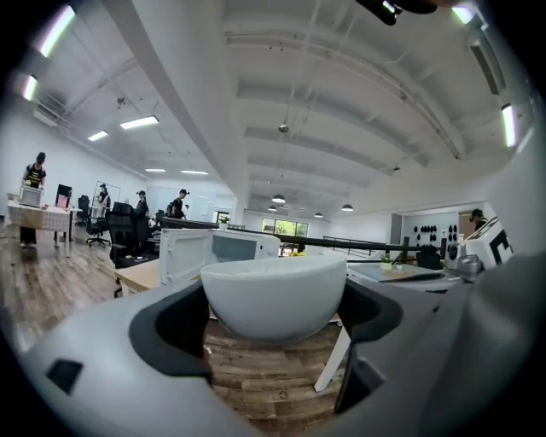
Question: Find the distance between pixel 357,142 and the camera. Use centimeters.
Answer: 297.2 centimeters

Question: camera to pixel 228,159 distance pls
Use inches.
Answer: 108.4 inches

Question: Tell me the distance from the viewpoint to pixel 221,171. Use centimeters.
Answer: 267.4 centimeters

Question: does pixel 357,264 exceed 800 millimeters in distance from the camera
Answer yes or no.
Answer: yes

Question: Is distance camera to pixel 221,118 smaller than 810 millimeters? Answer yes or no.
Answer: no

